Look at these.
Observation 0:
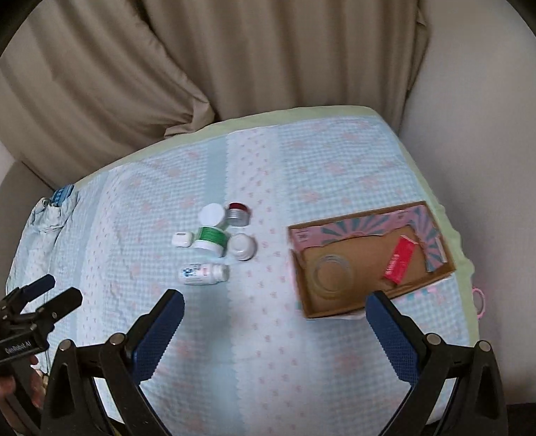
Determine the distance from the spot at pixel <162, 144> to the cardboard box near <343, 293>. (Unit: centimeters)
about 84.4 centimeters
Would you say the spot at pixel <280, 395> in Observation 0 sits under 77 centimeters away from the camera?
yes
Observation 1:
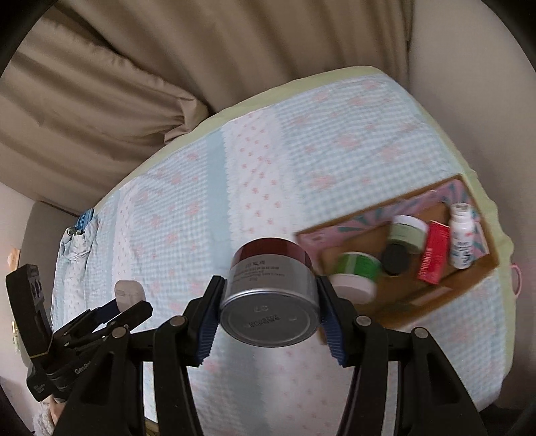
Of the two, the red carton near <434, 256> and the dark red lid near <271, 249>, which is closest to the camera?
the dark red lid
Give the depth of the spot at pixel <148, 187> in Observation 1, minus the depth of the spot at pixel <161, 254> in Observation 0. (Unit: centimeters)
13.1 centimeters
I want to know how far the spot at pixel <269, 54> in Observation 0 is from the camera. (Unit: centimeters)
about 60.7 centimeters
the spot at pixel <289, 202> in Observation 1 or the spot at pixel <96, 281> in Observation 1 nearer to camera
the spot at pixel <289, 202> in Observation 1
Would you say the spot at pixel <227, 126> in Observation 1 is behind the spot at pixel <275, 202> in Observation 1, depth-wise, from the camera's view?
yes
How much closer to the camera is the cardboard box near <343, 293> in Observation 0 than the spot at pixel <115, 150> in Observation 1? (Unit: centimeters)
28.8 centimeters
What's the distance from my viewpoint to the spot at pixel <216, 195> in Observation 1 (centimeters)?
about 52.0 centimeters
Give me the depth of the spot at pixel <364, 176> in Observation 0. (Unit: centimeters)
about 54.4 centimeters
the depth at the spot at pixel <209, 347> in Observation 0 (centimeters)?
about 39.3 centimeters
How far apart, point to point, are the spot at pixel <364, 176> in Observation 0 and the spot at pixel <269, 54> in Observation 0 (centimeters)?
about 54.6 centimeters
